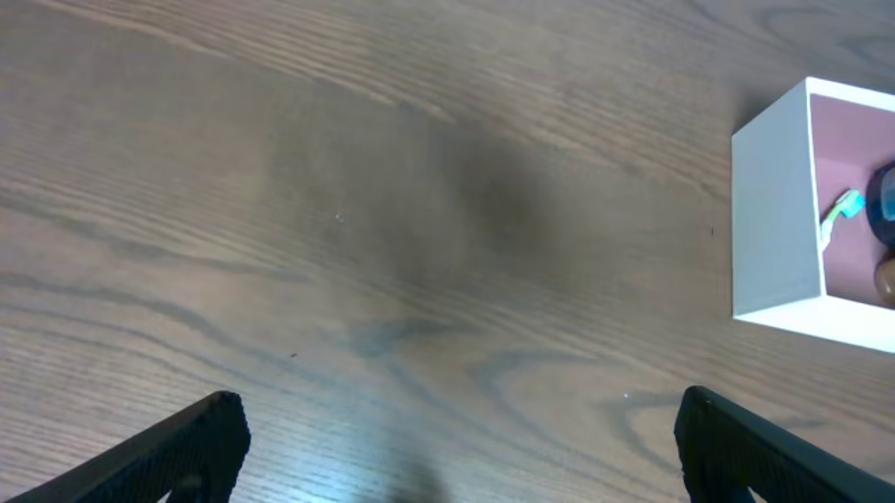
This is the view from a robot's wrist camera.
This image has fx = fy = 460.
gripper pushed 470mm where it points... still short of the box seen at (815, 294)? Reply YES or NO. NO
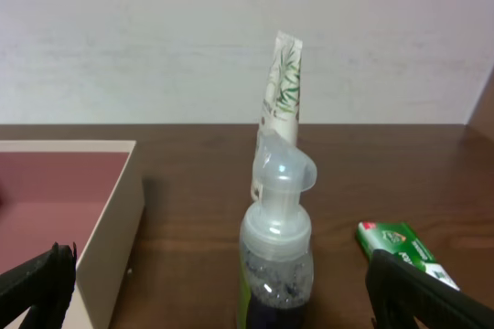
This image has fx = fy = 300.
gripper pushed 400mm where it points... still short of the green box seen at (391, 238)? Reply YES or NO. NO
